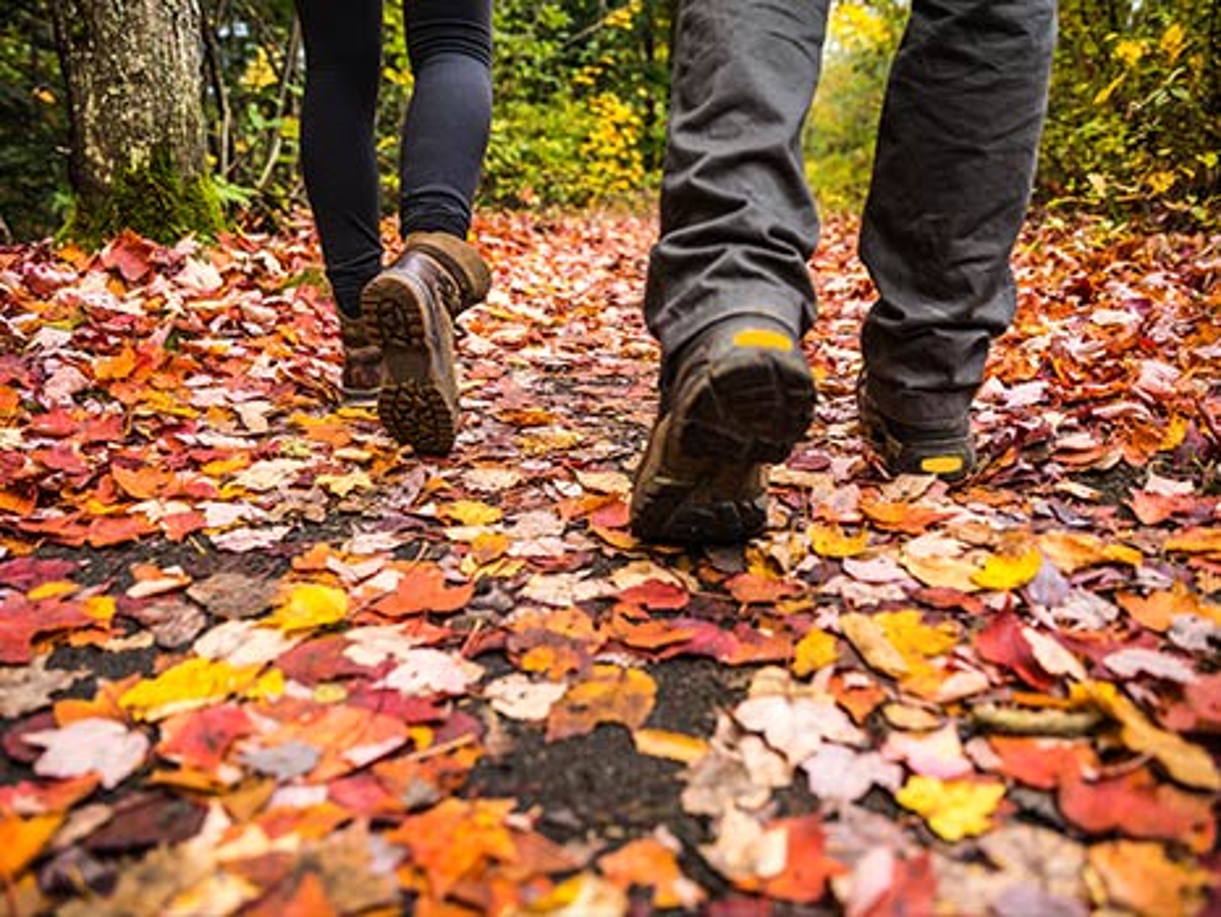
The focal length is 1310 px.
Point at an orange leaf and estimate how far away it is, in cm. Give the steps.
Position in the image: (457, 839)
Edge pixels: (412, 855), (512, 808)
Apparent size = √((512 - 412)² + (855 - 808)²) = 110 px
Real size ≈ 7.1 cm
Distance = focal length · real size / apparent size = 1310 · 7.1 / 110 = 84.6 cm
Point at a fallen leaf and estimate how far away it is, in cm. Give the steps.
Position in the image: (952, 805)
Edge pixels: (894, 795), (994, 810)
Apparent size = √((994 - 894)² + (810 - 795)²) = 101 px
Real size ≈ 6.7 cm
Distance = focal length · real size / apparent size = 1310 · 6.7 / 101 = 86.9 cm
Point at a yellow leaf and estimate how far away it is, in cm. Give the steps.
Position in the image: (197, 687)
Edge pixels: (119, 700), (281, 674)
Apparent size = √((281 - 119)² + (700 - 674)²) = 164 px
Real size ≈ 12.4 cm
Distance = focal length · real size / apparent size = 1310 · 12.4 / 164 = 99.0 cm
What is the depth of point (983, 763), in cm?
90.7
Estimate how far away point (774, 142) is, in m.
1.10
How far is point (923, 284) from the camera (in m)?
1.36
